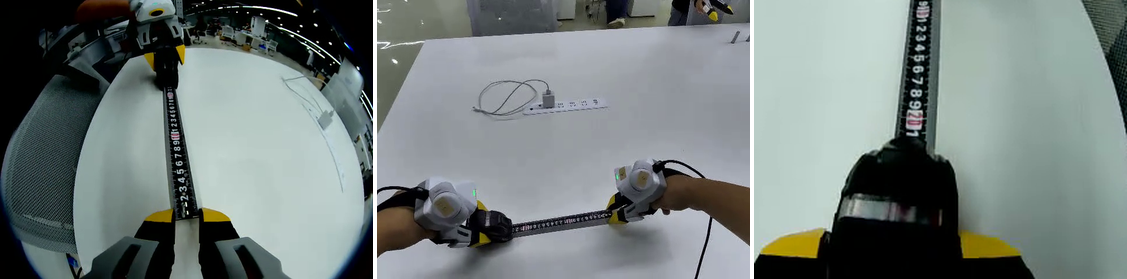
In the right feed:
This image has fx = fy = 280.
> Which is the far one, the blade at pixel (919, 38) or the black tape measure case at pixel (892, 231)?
the blade
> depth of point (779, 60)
19.8 centimeters
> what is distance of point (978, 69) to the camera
21.0 centimeters
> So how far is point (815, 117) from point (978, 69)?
12.8 centimeters
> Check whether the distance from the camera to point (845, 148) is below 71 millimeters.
no
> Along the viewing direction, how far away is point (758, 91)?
18.6 centimeters
